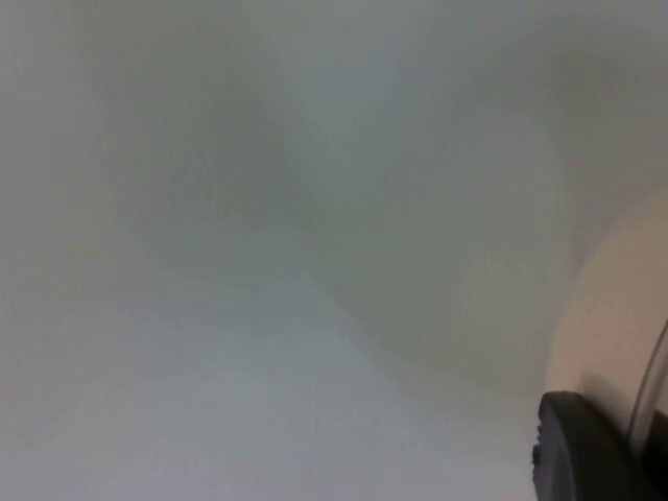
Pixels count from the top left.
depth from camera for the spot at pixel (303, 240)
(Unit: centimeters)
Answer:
around 22.0 centimeters
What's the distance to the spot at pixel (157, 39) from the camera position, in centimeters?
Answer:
around 21.0 centimeters
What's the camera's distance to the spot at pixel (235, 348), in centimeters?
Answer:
around 22.8 centimeters
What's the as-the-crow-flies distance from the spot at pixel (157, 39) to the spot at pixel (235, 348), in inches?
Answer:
around 4.2 inches
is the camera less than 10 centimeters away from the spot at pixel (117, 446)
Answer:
no
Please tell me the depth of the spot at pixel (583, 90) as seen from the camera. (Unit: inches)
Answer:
around 8.3 inches
